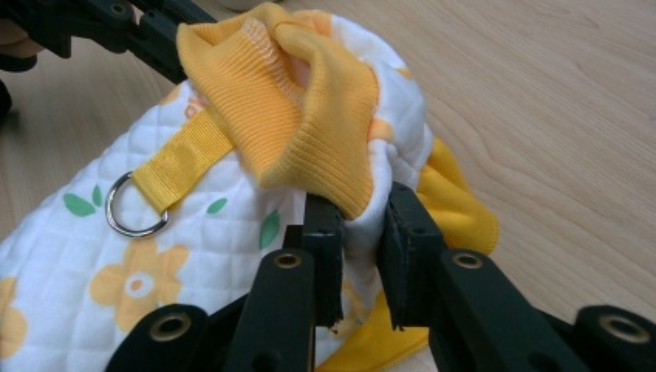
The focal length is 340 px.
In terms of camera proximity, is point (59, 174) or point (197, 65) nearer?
point (197, 65)

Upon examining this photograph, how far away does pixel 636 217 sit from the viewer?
16.4 centimetres

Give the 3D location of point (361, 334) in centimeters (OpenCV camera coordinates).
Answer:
(1.4, 6.2, 14.0)

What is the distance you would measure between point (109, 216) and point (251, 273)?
55 mm

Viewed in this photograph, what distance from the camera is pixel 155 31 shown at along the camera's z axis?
5.33 inches

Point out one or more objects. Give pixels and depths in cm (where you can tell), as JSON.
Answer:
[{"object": "white quilting", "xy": [401, 103], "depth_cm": 10.0}, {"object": "metal ring", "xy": [133, 208]}]

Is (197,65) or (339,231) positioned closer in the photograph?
(339,231)

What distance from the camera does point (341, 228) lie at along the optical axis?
7.9 cm

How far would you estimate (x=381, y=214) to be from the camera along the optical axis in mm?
89

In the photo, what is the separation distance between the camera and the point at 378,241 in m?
0.09

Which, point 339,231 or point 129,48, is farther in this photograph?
point 129,48

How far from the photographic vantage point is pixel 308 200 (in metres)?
0.09

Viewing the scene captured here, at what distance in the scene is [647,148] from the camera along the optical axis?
0.19 meters

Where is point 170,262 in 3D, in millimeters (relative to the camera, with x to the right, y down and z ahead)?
(-49, 24, 106)

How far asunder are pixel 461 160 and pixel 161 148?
0.500 ft

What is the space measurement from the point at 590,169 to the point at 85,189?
238mm

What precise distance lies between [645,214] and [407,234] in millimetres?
167

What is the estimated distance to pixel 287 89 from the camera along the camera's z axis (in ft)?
0.33
